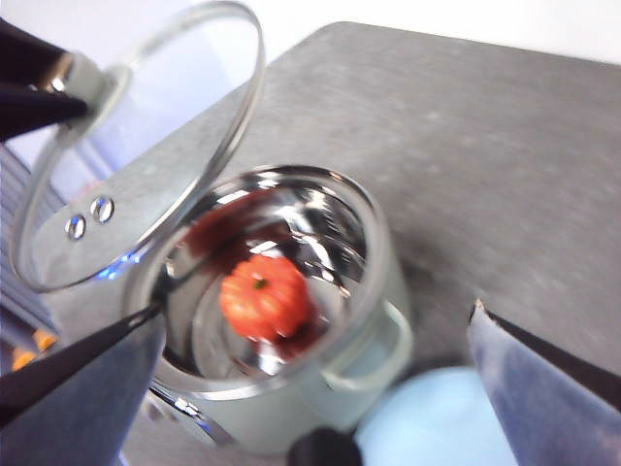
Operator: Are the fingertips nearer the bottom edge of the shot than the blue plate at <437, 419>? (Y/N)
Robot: N.
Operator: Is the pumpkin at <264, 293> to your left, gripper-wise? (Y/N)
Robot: Y
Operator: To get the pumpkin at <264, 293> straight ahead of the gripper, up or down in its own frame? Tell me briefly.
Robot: Move the gripper down.
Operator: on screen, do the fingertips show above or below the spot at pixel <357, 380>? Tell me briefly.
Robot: In the camera image, the fingertips are above the spot at pixel <357, 380>.
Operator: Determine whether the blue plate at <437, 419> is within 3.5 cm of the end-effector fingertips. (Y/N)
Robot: N
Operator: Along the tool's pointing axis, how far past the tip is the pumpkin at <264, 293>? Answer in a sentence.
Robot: In the gripper's forward direction, the gap from the tips to the pumpkin at <264, 293> measures 0.221 m.
